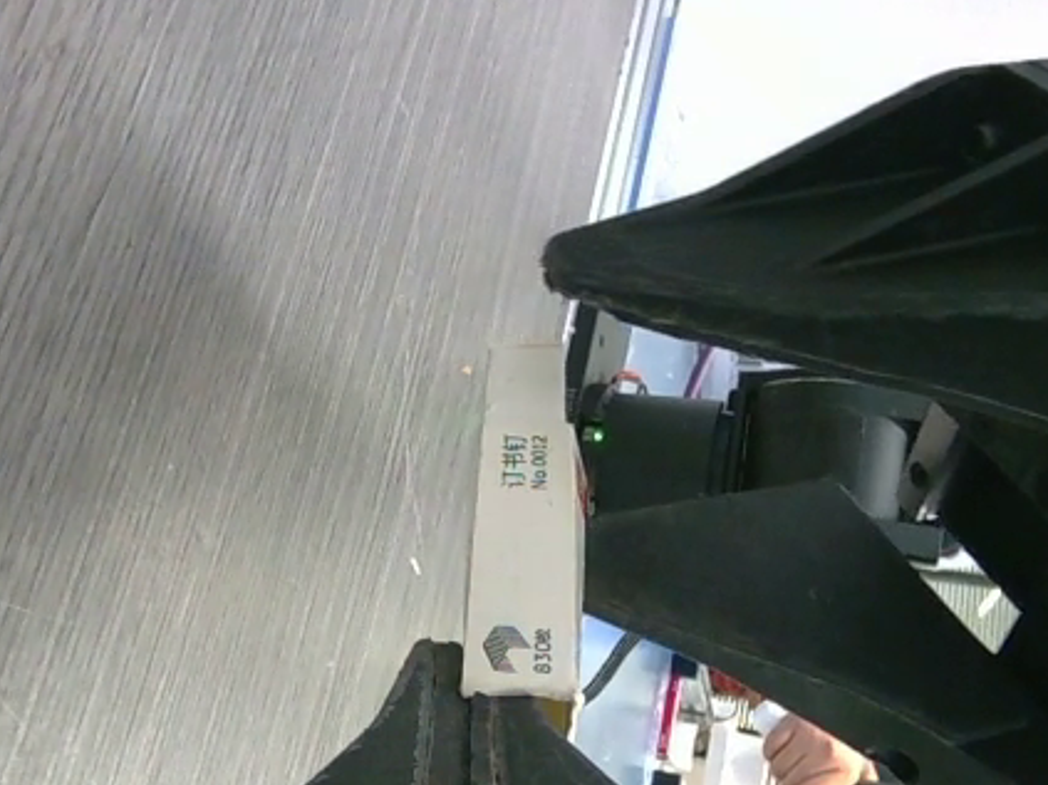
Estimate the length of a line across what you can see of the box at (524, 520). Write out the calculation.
Physical size ≈ 1.6 cm
Edge pixels: (475, 518), (581, 524)
Apparent size = sqrt((581 - 475)^2 + (524 - 518)^2) = 106 px
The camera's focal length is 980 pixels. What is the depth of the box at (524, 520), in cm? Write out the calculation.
Distance = focal length * physical size / apparent size = 980 * 1.6 / 106 = 14.8 cm
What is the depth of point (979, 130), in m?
0.149
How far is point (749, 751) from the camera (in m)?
1.086
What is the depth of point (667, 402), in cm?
42.1
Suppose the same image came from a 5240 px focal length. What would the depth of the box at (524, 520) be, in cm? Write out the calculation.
Distance = focal length * physical size / apparent size = 5240 * 1.6 / 106 = 79.1 cm
